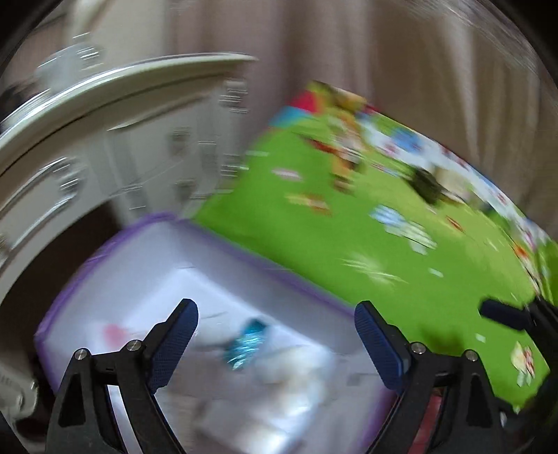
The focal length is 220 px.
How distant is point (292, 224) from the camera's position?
0.220m

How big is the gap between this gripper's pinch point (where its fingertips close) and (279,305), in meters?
0.107

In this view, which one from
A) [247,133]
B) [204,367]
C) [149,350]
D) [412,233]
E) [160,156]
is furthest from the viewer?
[247,133]

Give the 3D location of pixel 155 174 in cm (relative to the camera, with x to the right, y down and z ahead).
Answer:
(-21.7, -12.2, 33.7)

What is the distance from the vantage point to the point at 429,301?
7.53 inches

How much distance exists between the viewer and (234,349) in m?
0.228

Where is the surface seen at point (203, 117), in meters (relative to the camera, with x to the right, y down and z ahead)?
(-0.151, -0.262, 0.386)

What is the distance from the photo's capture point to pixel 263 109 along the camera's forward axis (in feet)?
1.966

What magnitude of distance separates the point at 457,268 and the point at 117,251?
1.505 feet

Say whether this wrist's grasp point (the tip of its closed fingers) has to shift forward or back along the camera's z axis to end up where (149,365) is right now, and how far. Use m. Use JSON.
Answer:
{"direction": "back", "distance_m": 0.072}

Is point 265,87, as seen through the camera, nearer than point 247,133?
Yes

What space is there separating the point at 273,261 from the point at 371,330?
0.431 ft

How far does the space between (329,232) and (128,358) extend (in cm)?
21.9

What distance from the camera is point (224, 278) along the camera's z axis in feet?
0.860

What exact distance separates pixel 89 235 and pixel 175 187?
0.213 meters

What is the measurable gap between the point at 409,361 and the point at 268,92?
71.6 centimetres

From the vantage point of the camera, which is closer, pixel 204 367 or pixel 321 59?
pixel 204 367

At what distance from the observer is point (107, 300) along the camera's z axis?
0.213 metres

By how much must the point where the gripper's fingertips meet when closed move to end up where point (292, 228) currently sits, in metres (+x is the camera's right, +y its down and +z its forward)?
(0.018, -0.048, 0.087)

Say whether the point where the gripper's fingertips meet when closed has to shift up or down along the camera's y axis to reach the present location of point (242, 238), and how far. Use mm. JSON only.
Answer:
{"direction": "up", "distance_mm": 37}

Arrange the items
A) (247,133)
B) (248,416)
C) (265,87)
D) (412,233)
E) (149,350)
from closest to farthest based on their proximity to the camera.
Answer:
(149,350) < (248,416) < (412,233) < (265,87) < (247,133)

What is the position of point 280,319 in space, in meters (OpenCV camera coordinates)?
(0.007, 0.097, 0.256)

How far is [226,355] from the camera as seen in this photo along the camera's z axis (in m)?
0.231

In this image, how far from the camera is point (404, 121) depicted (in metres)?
0.512

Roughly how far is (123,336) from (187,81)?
16.68 inches

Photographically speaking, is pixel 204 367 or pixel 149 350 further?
pixel 204 367

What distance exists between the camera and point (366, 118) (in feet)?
1.819
